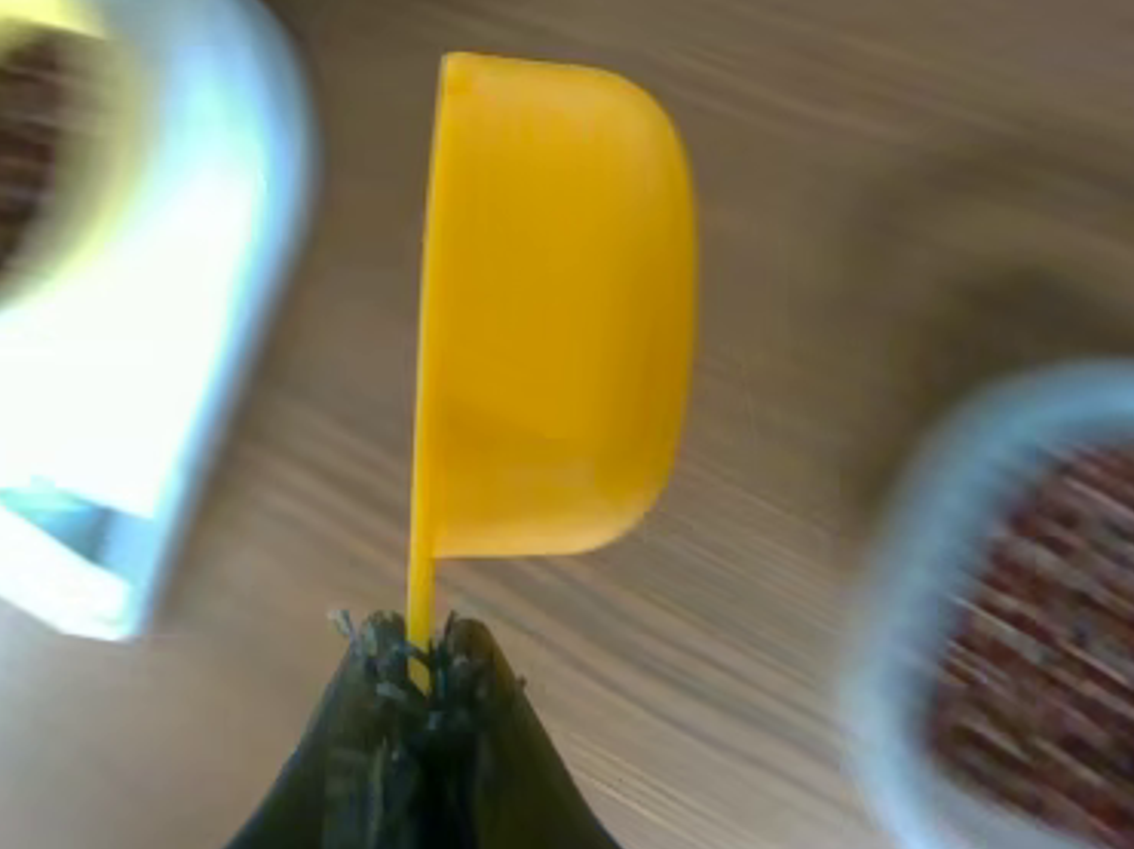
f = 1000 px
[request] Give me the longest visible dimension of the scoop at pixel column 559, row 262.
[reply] 5.5 centimeters
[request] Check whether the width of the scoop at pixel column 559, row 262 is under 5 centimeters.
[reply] yep
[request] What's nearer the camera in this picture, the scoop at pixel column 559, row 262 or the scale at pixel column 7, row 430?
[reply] the scoop
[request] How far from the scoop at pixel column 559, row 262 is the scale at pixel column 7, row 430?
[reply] 28.7 centimeters
